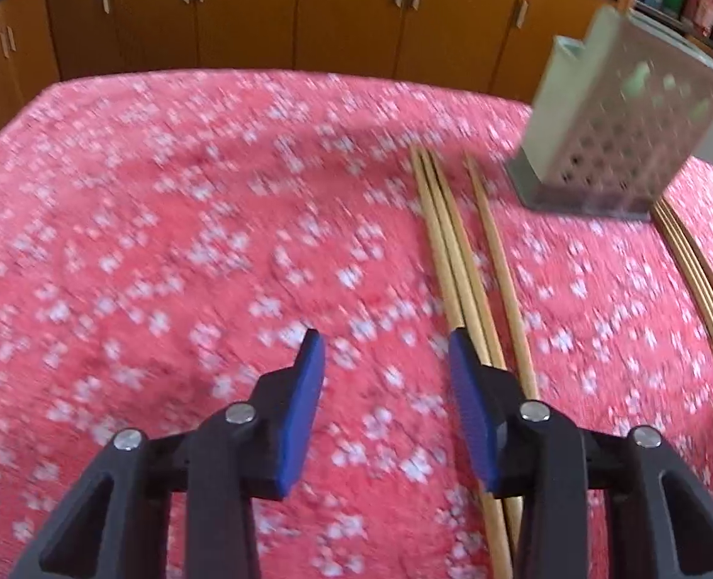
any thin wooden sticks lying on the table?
Yes, there are several thin wooden sticks on the table.
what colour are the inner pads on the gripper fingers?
Blue
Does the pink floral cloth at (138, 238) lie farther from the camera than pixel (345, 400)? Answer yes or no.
Yes.
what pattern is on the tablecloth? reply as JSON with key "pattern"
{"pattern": "small white flowers"}
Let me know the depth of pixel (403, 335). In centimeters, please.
17.1 centimeters, roughly.
